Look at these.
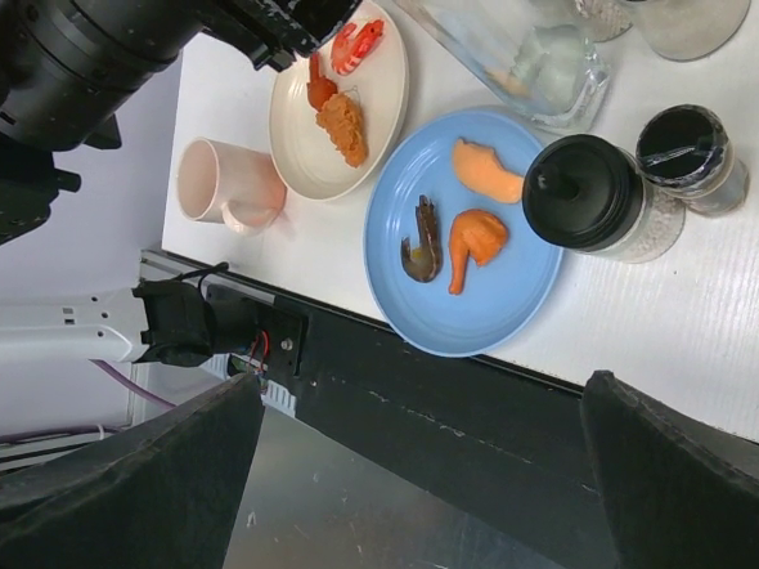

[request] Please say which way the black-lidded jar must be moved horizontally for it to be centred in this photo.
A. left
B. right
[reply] A
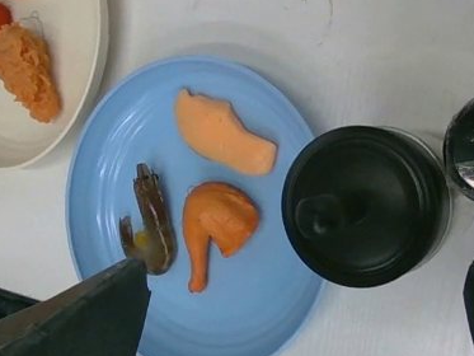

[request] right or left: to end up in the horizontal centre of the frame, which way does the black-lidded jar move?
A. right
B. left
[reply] B
